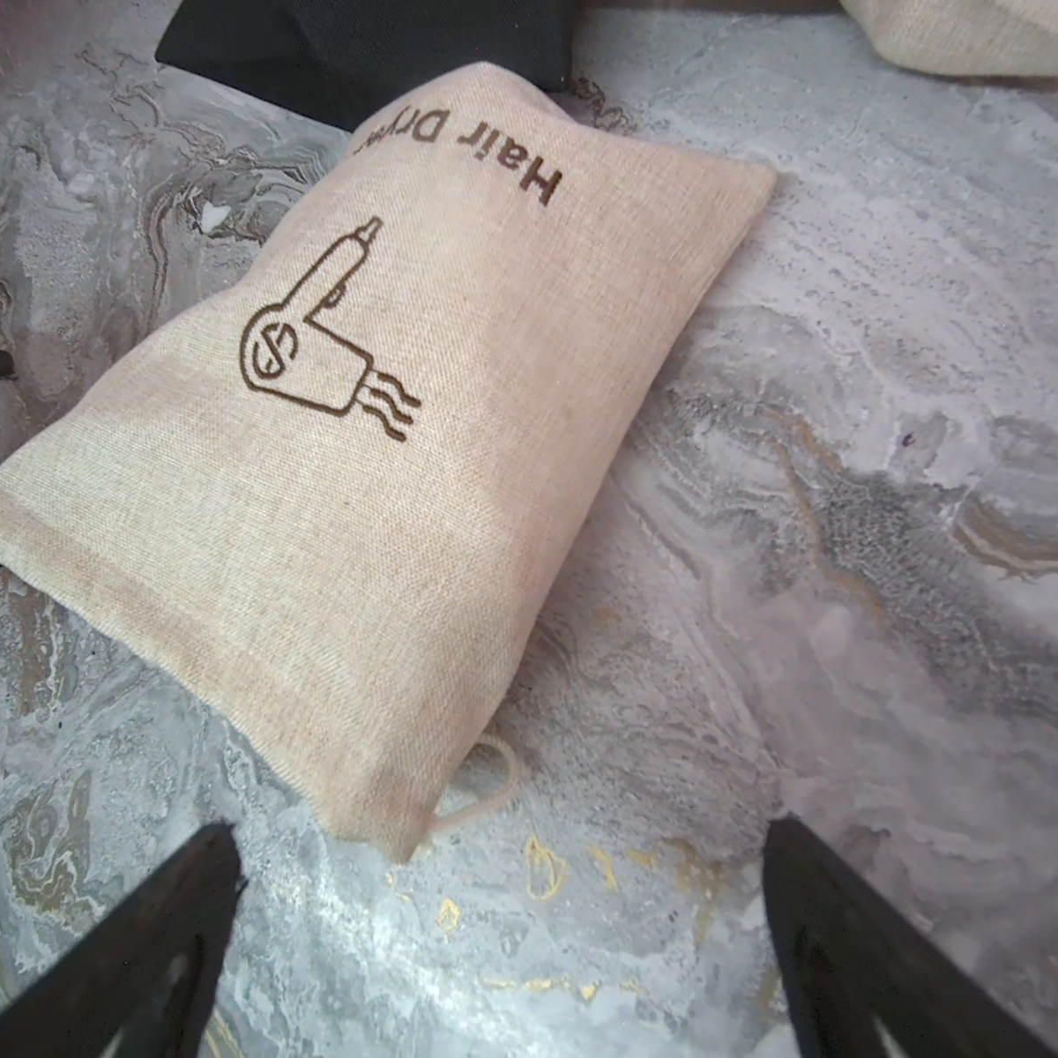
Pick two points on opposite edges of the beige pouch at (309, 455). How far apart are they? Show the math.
True size ~ 20.4 cm
Endpoints: (184, 684), (518, 78)
Size in the image = sqrt((518 - 184)**2 + (684 - 78)**2) = 692 px
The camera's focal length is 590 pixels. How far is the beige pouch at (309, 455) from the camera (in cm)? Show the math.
Depth = focal length * true size / size in the image = 590 * 20.4 / 692 = 17.4 cm
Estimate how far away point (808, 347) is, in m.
0.20
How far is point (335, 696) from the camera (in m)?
0.16
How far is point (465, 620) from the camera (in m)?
0.16
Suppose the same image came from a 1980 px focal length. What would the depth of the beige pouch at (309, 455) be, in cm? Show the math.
Depth = focal length * true size / size in the image = 1980 * 20.4 / 692 = 58.4 cm
